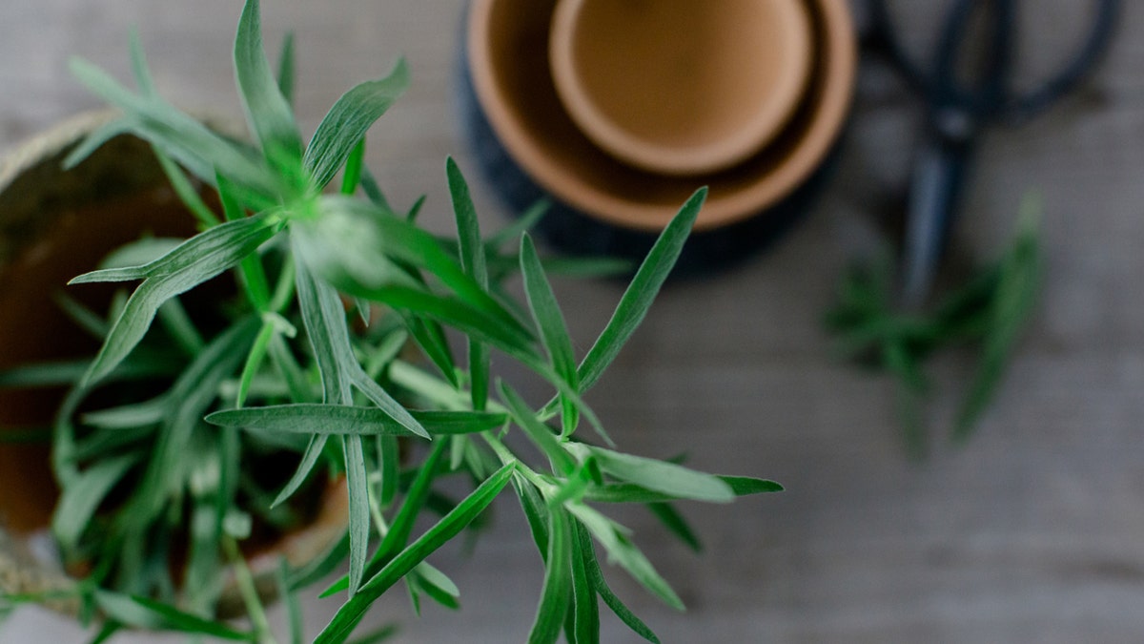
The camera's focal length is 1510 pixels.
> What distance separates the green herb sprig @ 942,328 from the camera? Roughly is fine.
460 mm
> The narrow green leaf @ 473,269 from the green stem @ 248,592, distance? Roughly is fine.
117 mm
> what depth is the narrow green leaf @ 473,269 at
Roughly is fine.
291 mm
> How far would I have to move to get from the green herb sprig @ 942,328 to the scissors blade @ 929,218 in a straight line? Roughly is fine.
34 mm
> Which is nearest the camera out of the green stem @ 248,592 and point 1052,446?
the green stem @ 248,592
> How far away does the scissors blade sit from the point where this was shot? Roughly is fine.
453 mm
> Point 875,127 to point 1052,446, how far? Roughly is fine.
114 mm
